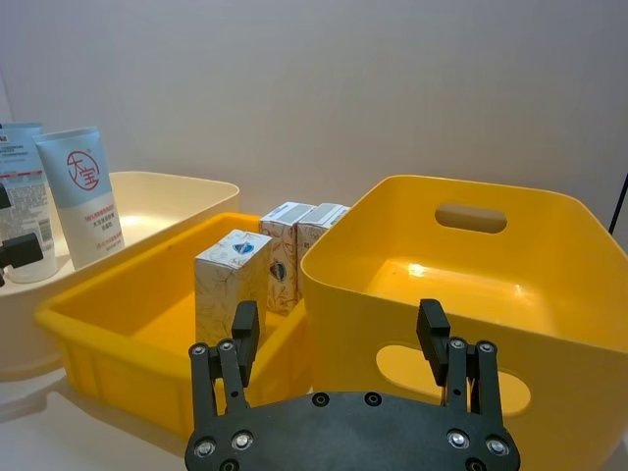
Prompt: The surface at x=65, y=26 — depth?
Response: ~605 mm.

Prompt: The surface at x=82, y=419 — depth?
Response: ~272 mm.

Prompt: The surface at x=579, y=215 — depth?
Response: ~369 mm.

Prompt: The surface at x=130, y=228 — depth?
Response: ~603 mm.

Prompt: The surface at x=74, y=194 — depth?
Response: ~352 mm.

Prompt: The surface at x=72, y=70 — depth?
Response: ~631 mm.

